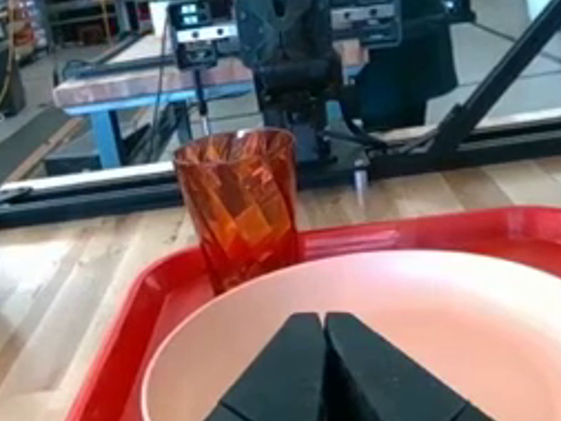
How far away does the spot at pixel (504,153) sit from the point where this was shot in mm? A rough figure will do.
766 millimeters.
Compute the depth of the spot at pixel (83,282) in camera coordinates. (in mm) A rough figure will do.
626 millimeters.
Is the distance from the camera to the spot at pixel (366,298) greater than the distance to the spot at pixel (508,76)? (yes/no)
No.
camera to the spot at pixel (338,216) distance pls
(in mm) A rough figure will do.
684 millimeters.
nearer the camera? the spot at pixel (34,100) or the spot at pixel (278,238)
The spot at pixel (278,238).
Based on this photo, what's the distance between the spot at pixel (83,282) and the spot at pixel (366,298) in mm? A rough figure will do.
278 millimeters.
Give me the direct distance from the spot at pixel (338,216) to the spot at pixel (278,238). (in mm) A rough figure will do.
168 millimeters.
Not the pixel distance, the real one: how far is the spot at pixel (34,100) from the spot at pixel (508,76) in mm? A rough figure will do.
5102 millimeters.
